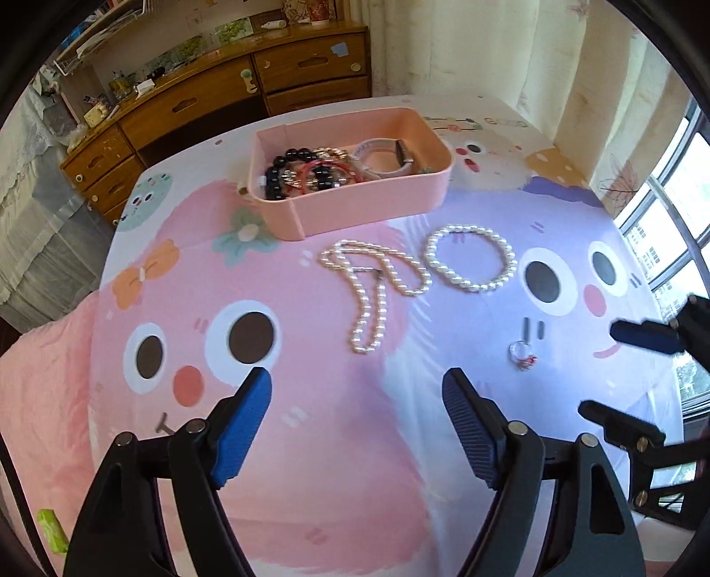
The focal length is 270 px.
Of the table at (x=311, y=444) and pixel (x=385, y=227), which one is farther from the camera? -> Pixel (x=385, y=227).
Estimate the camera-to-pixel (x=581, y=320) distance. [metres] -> 0.175 m.
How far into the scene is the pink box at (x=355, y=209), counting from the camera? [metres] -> 0.209 m.
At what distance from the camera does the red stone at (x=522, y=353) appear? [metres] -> 0.172 m.
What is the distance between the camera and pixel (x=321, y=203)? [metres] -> 0.196 m.
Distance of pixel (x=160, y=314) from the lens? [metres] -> 0.211 m.
